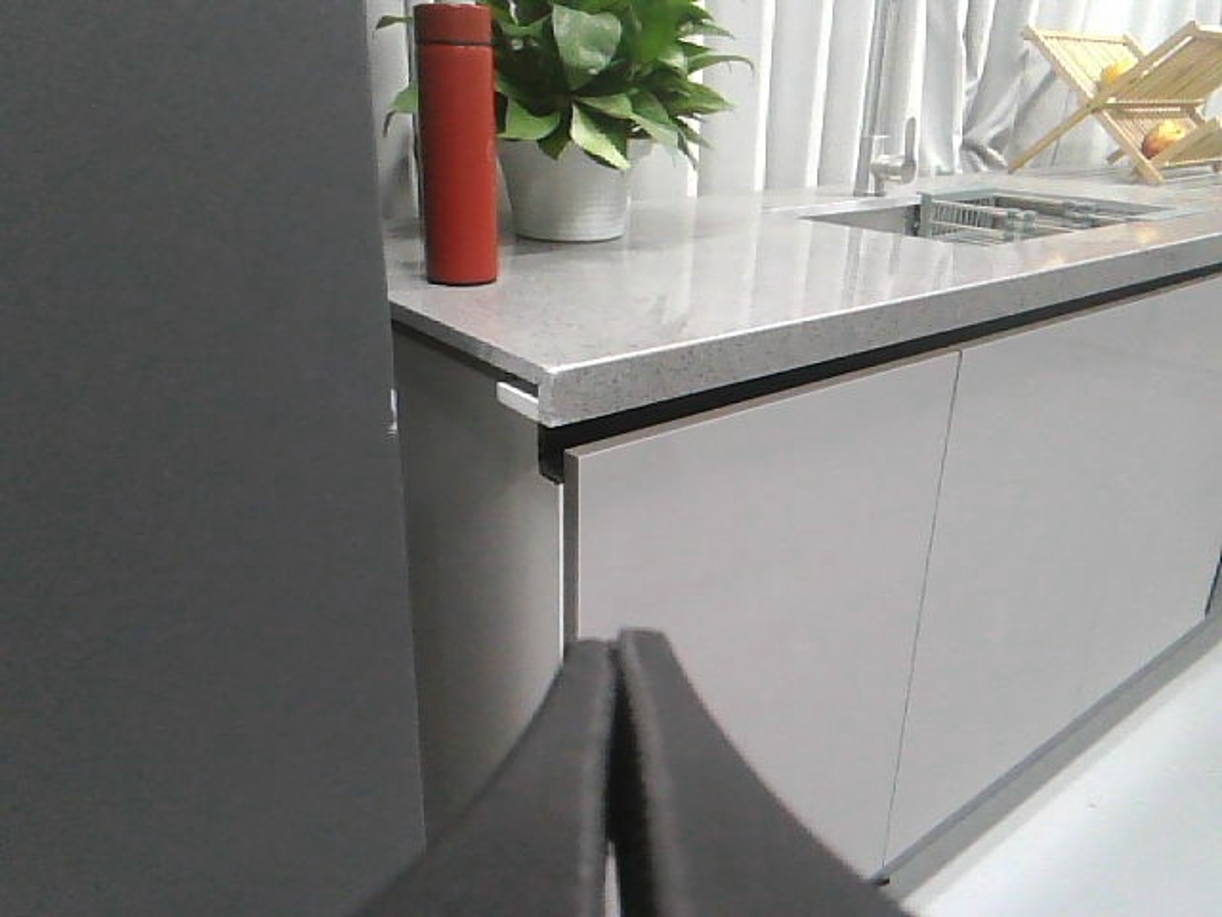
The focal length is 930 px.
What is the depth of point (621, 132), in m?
0.985
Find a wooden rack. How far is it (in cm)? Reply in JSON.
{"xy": [1137, 86], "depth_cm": 190.6}
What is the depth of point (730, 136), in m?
1.550
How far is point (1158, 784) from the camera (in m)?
1.433
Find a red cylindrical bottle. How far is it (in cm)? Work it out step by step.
Position in the image: (457, 138)
Opposite edges: (419, 146), (496, 143)
Size in pixels = sqrt((496 - 419)**2 + (146 - 143)**2) = 77 px
True size ~ 6.6 cm
Depth = focal length * true size / size in pixels = 930 * 6.6 / 77 = 79.7 cm
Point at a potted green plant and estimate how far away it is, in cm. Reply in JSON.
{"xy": [583, 96], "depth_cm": 97.1}
